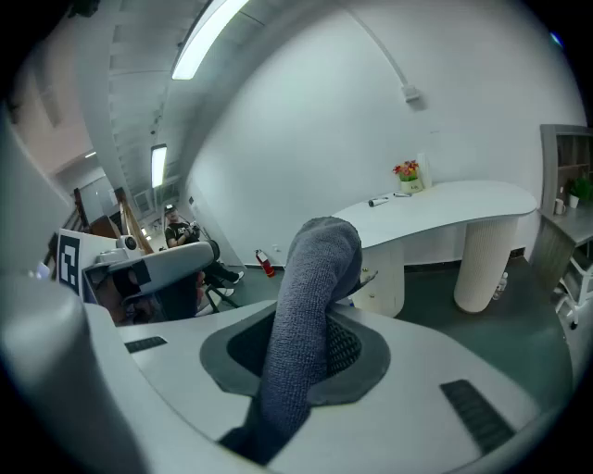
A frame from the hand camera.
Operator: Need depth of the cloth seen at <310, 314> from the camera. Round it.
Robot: 0.08 m
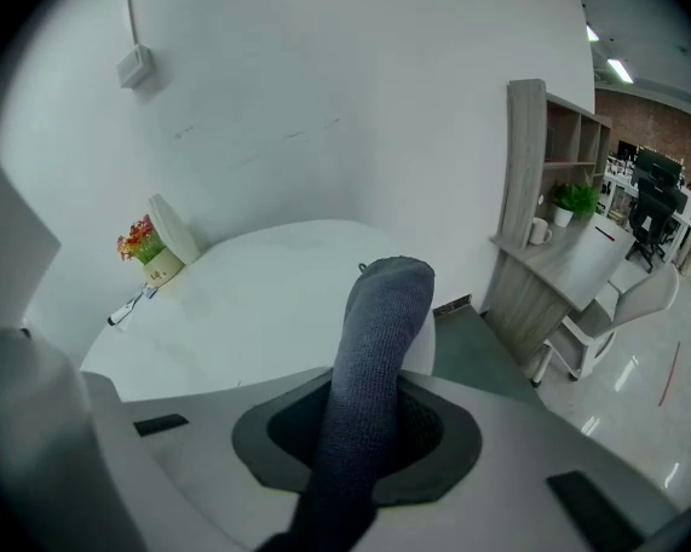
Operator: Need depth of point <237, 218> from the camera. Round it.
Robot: 0.47 m
